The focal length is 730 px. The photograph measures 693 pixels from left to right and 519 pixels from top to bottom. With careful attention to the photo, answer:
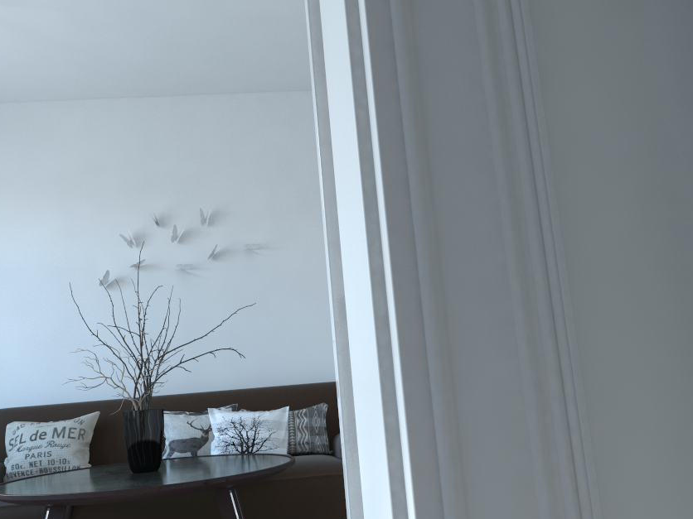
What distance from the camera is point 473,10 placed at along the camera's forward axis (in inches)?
30.5

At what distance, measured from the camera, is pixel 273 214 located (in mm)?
4834

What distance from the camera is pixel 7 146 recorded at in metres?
4.71

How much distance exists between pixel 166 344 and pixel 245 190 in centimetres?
112

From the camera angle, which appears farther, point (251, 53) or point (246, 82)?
point (246, 82)

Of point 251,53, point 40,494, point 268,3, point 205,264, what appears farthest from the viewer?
point 205,264

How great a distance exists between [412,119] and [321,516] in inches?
125

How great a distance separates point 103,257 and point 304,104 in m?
1.68

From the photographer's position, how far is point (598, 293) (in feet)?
2.59

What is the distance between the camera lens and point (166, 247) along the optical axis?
15.5 feet

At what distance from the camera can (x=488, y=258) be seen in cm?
73

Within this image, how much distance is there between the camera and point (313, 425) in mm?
4187

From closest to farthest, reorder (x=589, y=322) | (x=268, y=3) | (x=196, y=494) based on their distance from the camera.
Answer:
(x=589, y=322)
(x=196, y=494)
(x=268, y=3)

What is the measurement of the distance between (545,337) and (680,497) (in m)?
0.23

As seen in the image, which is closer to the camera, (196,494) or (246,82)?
(196,494)

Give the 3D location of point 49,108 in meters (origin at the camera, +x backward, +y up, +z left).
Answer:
(-4.78, 1.00, 1.96)

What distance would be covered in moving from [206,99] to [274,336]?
65.4 inches

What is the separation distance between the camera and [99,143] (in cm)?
478

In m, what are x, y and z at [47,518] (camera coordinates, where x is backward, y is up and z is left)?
(-2.79, -0.99, 1.14)

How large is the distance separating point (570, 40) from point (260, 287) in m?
4.00

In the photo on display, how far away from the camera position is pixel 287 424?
13.4 feet

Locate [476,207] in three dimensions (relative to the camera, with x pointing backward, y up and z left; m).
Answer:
(-0.73, 0.05, -0.13)

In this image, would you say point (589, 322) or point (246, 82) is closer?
point (589, 322)
